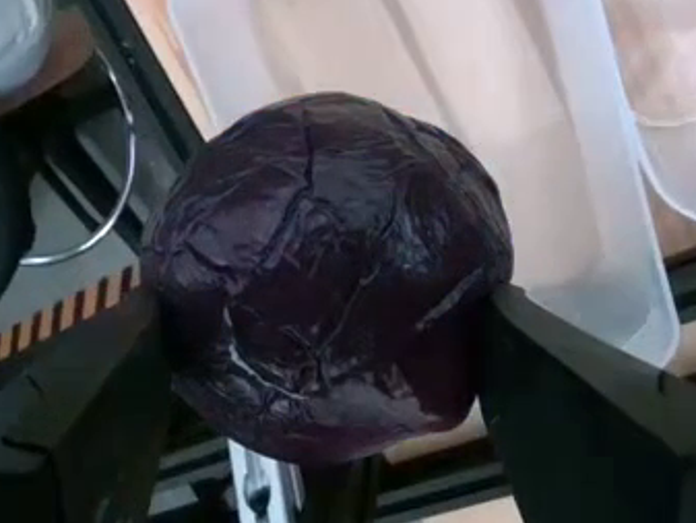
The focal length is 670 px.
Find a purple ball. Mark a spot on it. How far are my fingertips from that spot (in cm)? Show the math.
Where the fingertips would meet: at (321, 319), depth ≈ 10.9 cm
Purple ball: at (331, 271), depth ≈ 9.2 cm
Ahead = object depth - fingertip depth = 9.2 - 10.9 = -1.7 cm
Right of the fingertips ≈ 0.0 cm
Down from the fingertips ≈ -0.9 cm
Straight-line distance = sqrt(ahead^2 + right^2 + down^2) = sqrt((-1.7)^2 + 0.0^2 + (-0.9)^2) = 1.9 cm
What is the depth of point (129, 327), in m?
0.09
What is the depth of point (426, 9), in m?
0.27
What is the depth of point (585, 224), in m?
0.28
